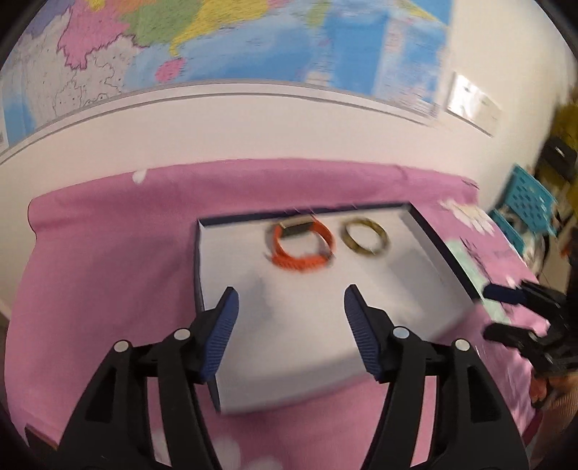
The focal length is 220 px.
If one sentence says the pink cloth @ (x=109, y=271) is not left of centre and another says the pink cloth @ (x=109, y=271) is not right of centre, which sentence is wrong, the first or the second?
the first
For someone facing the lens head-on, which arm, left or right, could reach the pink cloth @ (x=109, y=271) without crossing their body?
right
